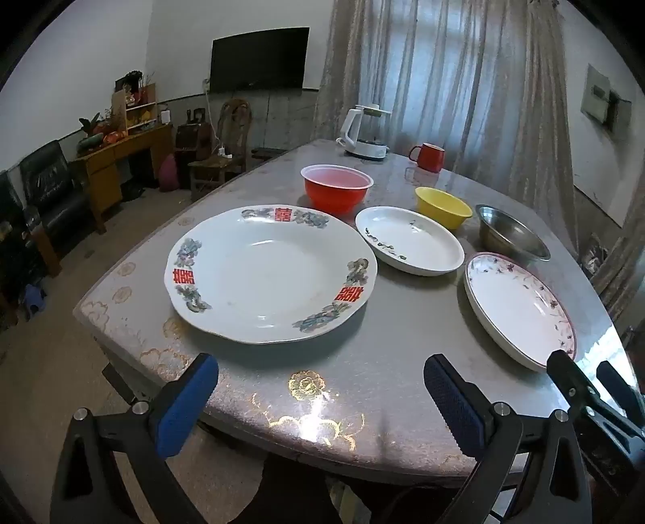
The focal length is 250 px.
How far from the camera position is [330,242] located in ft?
0.887

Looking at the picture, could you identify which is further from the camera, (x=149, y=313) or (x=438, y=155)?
(x=438, y=155)

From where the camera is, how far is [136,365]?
0.533ft

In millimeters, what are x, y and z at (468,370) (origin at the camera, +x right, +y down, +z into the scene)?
(137, 83, 190)

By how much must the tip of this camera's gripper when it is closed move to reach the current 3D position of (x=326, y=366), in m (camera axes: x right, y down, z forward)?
(0.005, 0.032, 0.055)

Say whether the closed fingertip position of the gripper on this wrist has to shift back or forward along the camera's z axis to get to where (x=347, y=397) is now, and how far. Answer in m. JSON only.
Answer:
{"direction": "forward", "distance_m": 0.037}

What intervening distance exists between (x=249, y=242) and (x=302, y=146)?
607mm

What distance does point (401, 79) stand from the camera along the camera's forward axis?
1298 millimetres

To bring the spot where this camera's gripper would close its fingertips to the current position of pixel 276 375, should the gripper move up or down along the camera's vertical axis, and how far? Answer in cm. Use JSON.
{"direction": "down", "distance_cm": 3.6}

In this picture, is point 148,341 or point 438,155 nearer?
point 148,341

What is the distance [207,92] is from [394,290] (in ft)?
8.895

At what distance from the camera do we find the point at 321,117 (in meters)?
1.687

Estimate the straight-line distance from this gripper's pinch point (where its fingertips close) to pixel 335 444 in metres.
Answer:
0.076

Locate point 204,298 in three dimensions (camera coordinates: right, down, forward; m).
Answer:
(-0.098, 0.015, 0.192)

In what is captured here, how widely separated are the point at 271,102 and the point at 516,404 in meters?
2.421

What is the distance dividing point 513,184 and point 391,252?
1838 millimetres

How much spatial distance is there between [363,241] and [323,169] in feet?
0.723

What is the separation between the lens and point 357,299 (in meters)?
0.191

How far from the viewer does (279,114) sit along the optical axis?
1.822 metres

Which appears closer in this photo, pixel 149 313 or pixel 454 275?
pixel 149 313

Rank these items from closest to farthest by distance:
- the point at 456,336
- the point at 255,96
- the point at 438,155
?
the point at 456,336, the point at 438,155, the point at 255,96

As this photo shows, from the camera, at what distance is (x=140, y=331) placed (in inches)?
7.13

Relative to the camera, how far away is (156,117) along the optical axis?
6.453ft

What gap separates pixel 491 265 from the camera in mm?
304

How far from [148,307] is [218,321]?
0.101m

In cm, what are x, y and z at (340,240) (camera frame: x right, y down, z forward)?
(2.1, -4.4, 26.6)

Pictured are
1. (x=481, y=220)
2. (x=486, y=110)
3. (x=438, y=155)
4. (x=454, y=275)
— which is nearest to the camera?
(x=454, y=275)
